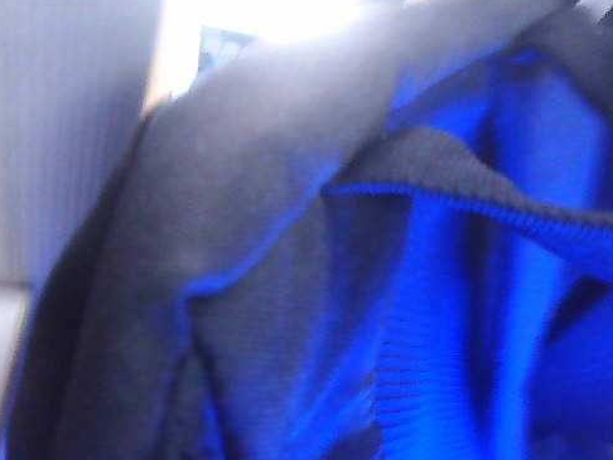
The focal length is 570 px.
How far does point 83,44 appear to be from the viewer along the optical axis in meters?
0.129

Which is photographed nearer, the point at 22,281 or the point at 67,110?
the point at 67,110

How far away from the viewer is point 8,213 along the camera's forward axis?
165mm

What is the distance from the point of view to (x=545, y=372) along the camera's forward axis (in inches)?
10.35

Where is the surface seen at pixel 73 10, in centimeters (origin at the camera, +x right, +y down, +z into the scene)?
(-4.9, -4.7, 12.3)

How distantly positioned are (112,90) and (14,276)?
8.4cm

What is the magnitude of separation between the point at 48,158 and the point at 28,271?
2.09 inches

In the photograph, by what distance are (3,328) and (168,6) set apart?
0.405ft

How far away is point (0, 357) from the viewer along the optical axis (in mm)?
183

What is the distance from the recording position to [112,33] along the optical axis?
0.129 metres

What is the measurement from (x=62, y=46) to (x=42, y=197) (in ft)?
0.168

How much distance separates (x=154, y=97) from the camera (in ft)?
0.485

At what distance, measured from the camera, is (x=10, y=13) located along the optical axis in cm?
12.0

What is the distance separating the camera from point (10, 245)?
0.175m

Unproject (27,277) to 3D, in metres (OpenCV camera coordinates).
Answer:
(-0.094, 0.016, 0.190)

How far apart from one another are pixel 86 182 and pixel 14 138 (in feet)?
0.073

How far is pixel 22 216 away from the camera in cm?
16.7

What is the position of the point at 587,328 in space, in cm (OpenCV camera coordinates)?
(12.2, 4.3, 25.2)
